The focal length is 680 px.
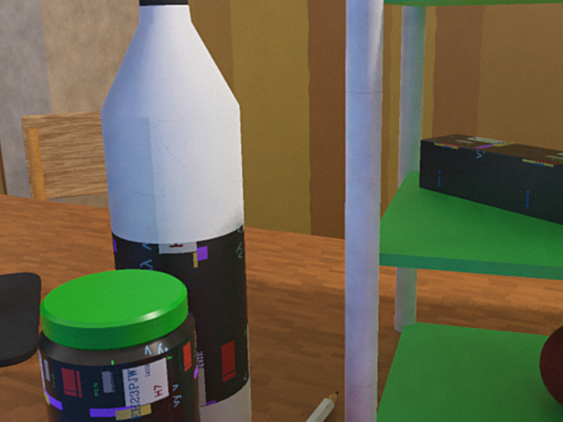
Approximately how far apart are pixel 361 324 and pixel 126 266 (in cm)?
15.3

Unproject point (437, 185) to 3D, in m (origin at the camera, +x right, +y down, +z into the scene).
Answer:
(0.120, -0.019, 0.523)

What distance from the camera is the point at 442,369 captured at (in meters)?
0.554

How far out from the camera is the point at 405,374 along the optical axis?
54.9 centimetres

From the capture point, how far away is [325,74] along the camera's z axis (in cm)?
272.1

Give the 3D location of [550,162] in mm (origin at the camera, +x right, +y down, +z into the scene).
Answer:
(173, -32, 437)

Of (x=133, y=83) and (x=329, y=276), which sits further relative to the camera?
(x=329, y=276)

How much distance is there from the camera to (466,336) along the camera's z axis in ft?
2.004

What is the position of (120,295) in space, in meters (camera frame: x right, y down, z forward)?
(-0.083, 0.044, 0.354)

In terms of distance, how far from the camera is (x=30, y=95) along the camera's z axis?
2057 millimetres

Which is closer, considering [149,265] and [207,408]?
[149,265]

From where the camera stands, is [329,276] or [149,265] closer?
[149,265]

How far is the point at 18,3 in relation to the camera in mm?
1986

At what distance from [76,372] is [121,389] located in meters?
0.023

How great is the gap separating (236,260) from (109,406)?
142 millimetres

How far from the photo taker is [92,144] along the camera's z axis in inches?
68.74

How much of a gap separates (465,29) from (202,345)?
2.290m

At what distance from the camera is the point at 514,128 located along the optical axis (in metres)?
2.506

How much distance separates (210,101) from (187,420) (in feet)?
0.602

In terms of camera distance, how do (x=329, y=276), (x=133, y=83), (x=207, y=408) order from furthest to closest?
(x=329, y=276) → (x=207, y=408) → (x=133, y=83)

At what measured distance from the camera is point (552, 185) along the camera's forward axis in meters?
0.437

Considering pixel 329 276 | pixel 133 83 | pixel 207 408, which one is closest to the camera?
pixel 133 83

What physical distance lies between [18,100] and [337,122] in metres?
1.227
